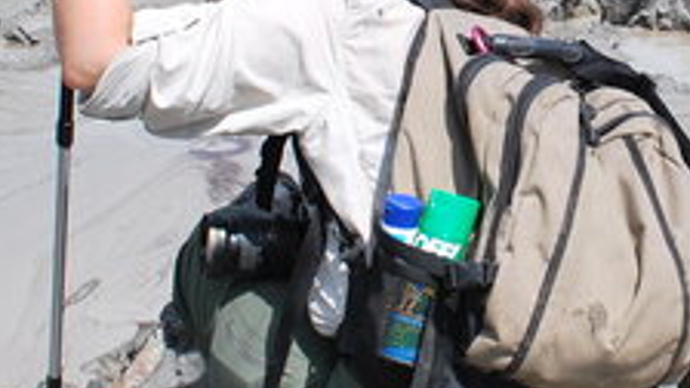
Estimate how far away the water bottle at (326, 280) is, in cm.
248.8
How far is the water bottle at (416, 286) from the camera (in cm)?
232.0
